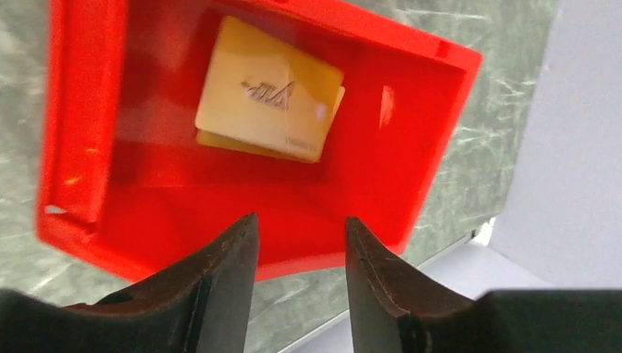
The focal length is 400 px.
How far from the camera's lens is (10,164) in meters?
0.172

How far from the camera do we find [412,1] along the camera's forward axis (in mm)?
264

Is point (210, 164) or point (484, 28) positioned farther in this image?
point (484, 28)

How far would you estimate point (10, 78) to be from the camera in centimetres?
16.0

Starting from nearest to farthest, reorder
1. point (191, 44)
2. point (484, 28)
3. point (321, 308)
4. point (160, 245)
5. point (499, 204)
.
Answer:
point (160, 245) < point (191, 44) < point (484, 28) < point (321, 308) < point (499, 204)

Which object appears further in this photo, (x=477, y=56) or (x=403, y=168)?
(x=403, y=168)

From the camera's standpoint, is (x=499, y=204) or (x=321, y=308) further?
(x=499, y=204)

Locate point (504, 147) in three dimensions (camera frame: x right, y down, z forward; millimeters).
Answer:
(205, -30, 421)

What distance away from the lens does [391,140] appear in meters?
0.235

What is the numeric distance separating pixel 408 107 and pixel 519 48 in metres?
0.204

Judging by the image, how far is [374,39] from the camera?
0.155 metres

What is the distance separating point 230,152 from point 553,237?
15.38 inches

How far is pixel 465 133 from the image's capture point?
36.6 cm

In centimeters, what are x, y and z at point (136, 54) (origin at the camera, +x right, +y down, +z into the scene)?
(-7.9, -5.5, 18.1)

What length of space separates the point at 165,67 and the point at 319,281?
0.706 ft

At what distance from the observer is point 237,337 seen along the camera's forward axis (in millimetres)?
111

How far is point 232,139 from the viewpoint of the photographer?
225 mm

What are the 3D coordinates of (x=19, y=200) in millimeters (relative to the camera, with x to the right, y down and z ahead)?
(-131, 11, 181)

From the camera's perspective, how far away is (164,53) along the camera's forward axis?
0.187 m

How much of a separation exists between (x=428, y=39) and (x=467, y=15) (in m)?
0.156

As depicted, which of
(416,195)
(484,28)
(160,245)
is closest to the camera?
(160,245)

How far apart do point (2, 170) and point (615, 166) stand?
45.9cm

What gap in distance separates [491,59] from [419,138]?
0.174m
